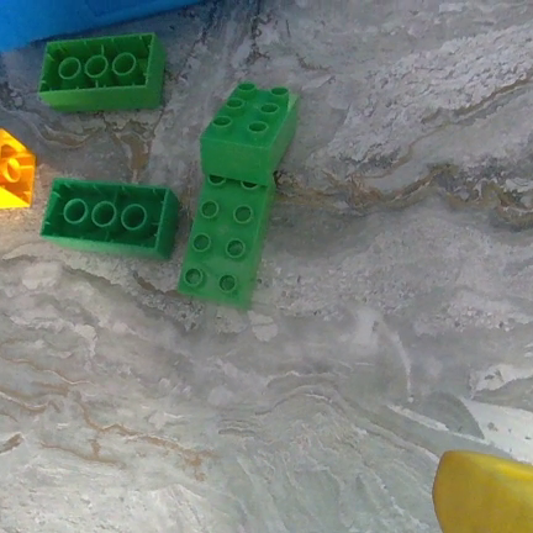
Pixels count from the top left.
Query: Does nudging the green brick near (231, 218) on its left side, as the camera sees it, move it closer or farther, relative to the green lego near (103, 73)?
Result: farther
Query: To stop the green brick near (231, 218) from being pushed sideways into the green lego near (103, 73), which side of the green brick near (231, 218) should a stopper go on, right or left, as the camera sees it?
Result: left
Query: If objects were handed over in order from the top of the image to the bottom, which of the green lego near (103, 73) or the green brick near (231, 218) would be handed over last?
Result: the green brick
